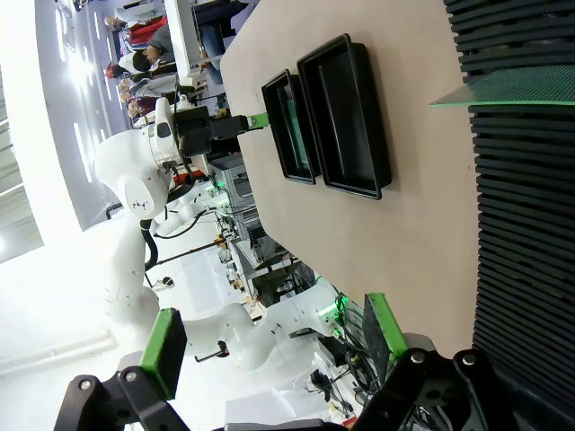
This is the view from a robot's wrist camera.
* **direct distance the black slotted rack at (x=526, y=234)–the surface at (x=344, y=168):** 11.5 inches.
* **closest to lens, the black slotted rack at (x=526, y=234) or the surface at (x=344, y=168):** The black slotted rack at (x=526, y=234).
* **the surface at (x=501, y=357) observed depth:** 9.7 inches.
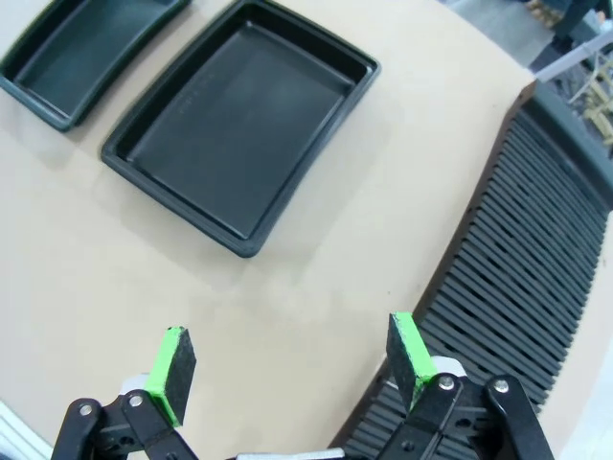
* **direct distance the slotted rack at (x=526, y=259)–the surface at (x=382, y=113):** 7.2 inches.
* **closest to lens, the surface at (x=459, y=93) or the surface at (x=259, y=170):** The surface at (x=259, y=170).
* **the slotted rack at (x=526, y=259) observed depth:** 10.6 inches.
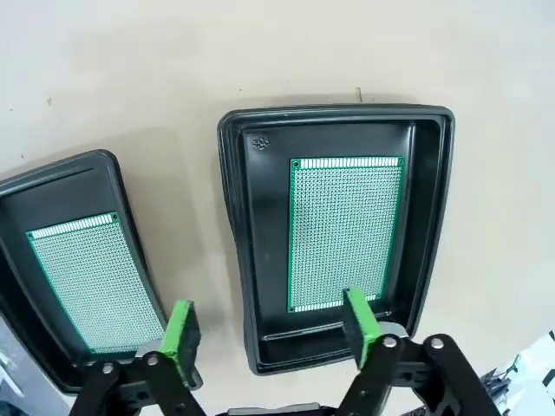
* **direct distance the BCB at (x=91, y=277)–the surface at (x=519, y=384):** 49.3 inches.
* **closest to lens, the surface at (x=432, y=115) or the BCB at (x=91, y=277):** The surface at (x=432, y=115).
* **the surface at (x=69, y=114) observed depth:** 5.9 inches.
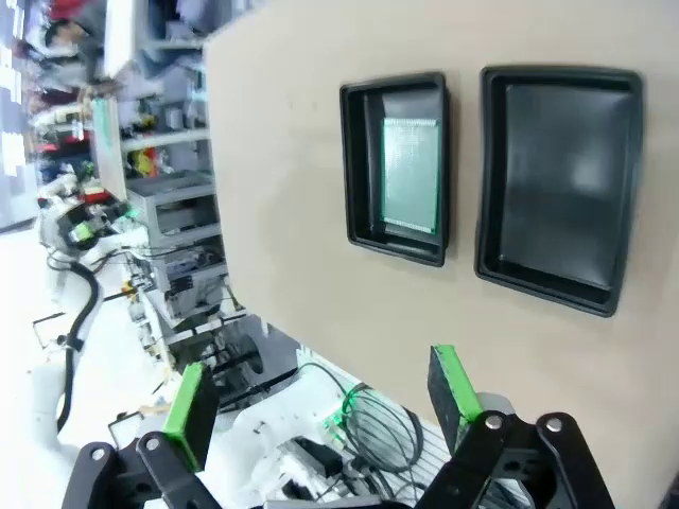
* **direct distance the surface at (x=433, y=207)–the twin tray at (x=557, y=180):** 5.5 inches.
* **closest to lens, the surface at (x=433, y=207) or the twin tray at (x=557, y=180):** The twin tray at (x=557, y=180).
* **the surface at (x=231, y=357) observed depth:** 133.1 inches.
